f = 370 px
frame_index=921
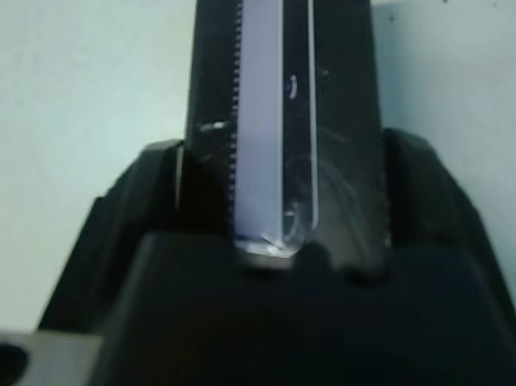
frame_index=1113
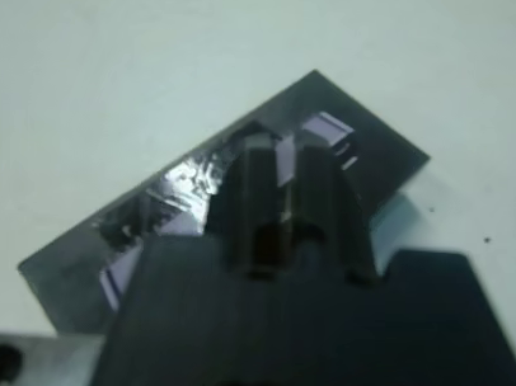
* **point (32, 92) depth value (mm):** 183
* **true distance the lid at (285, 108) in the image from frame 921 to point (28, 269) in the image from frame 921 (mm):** 156
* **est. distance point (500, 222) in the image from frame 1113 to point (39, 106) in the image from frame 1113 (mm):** 203
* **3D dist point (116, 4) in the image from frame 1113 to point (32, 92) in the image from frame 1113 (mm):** 73
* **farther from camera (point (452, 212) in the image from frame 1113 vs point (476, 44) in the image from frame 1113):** point (476, 44) in the image from frame 1113
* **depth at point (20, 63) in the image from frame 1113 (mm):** 193
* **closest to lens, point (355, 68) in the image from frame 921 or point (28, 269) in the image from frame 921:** point (355, 68) in the image from frame 921
